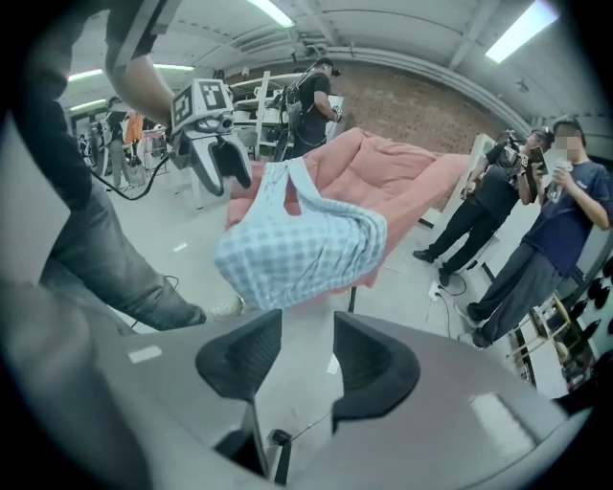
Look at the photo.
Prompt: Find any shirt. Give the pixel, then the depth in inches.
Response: (x=297, y=250), 8.6 inches

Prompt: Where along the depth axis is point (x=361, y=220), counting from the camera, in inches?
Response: Somewhere near 10.8 inches.

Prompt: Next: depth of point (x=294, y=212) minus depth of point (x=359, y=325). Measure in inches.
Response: Point (x=294, y=212) sits 22.6 inches further back.

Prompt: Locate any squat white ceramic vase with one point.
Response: I don't see any squat white ceramic vase in this image.

